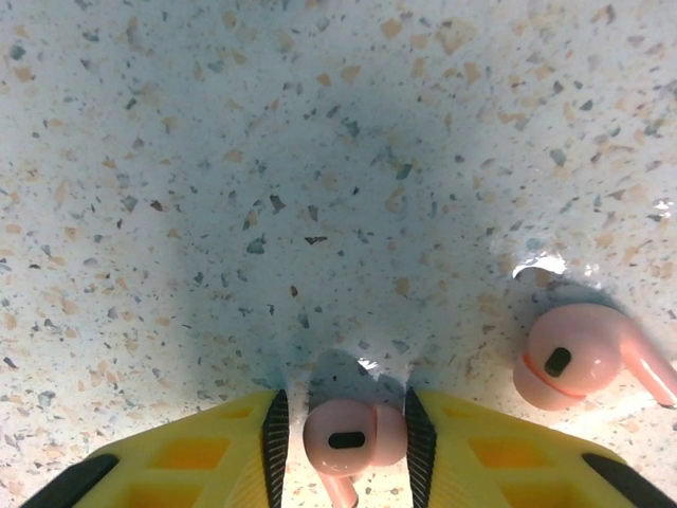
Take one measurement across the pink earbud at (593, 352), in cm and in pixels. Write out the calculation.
Actual span ≈ 1.5 cm
Opposite edges: (592, 304), (595, 390)
Span in the image = √((595 − 592)² + (390 − 304)²) = 86 px
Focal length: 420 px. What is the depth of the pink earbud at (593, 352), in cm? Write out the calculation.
Distance from the camera = focal length × actual span / span in the image = 420 × 1.5 / 86 = 7.3 cm
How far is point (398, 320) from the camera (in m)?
0.084
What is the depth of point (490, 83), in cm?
6.8
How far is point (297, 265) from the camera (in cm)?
8.2
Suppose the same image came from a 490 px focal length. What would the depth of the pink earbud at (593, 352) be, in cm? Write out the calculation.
Distance from the camera = focal length × actual span / span in the image = 490 × 1.5 / 86 = 8.5 cm
